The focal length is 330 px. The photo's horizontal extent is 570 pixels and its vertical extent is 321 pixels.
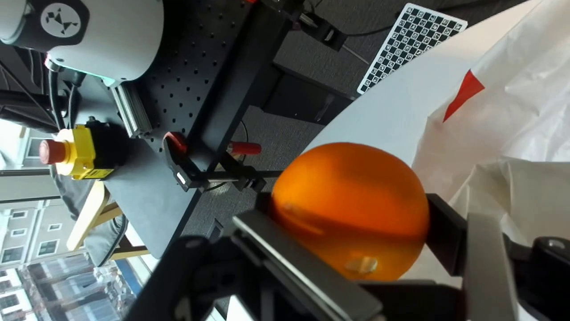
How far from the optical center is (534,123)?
0.282 m

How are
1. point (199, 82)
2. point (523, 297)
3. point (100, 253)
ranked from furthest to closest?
point (100, 253) > point (199, 82) > point (523, 297)

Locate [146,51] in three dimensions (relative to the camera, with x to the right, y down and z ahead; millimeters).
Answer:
(-188, -148, 439)

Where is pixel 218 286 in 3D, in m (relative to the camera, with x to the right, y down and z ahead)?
(-0.023, 0.042, 0.110)

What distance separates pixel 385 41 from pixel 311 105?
0.539 meters

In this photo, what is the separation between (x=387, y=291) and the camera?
0.294 ft

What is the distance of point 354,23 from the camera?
1.165 metres

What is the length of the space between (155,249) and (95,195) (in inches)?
28.61

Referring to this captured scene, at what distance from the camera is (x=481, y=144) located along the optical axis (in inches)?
11.51

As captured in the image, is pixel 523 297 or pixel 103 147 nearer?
pixel 523 297

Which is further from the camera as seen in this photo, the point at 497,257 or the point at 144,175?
the point at 144,175

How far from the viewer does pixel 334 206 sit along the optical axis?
0.140m

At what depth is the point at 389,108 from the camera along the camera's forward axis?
35.8 centimetres

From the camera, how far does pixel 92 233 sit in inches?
56.51

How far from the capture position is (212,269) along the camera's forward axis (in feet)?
0.348

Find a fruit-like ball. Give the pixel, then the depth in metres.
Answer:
(349, 192), 0.142 metres

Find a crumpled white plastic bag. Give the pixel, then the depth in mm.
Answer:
[525, 116], 287 mm

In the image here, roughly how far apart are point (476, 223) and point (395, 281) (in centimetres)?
5.7

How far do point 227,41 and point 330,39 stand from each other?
0.419 ft
